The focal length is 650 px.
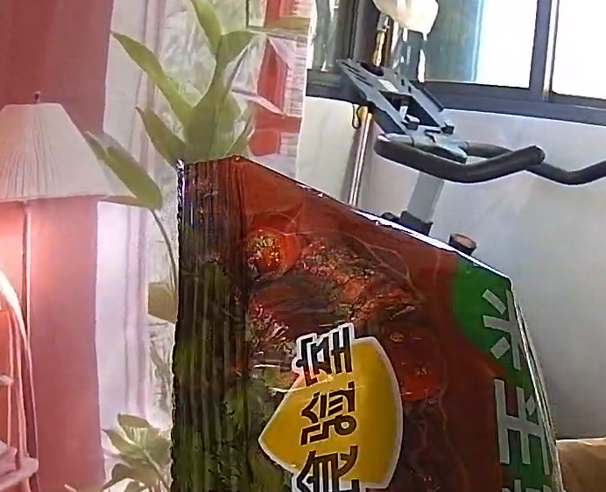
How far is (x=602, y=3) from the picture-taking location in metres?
1.37

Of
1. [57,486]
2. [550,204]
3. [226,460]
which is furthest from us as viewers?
[550,204]

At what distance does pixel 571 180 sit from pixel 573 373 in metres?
0.42

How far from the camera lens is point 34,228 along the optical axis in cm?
78.2

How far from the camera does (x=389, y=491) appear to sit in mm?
96

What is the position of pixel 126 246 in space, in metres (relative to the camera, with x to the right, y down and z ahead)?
(-0.246, -0.004, 0.894)

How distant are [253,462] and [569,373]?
1383 mm

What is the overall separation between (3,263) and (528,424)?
771mm

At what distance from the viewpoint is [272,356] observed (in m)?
0.11

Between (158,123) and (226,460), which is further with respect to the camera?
(158,123)

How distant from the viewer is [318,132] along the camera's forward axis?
1.57 metres

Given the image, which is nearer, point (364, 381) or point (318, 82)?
point (364, 381)

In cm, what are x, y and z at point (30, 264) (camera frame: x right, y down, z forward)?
(-34.7, 1.5, 78.6)

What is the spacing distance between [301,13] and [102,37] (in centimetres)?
37.0

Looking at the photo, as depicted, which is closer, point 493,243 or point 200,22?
point 200,22

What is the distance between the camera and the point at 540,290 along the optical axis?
4.518 ft

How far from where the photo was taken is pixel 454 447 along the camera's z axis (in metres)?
0.10

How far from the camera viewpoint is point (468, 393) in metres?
0.10

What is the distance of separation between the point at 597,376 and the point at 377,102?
732mm

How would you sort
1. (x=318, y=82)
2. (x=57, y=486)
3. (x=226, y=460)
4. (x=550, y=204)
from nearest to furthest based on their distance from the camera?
(x=226, y=460), (x=57, y=486), (x=550, y=204), (x=318, y=82)

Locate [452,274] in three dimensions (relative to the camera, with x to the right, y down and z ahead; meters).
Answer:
(0.027, 0.005, 0.115)

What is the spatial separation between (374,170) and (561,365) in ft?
2.23

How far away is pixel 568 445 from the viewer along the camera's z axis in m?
0.39
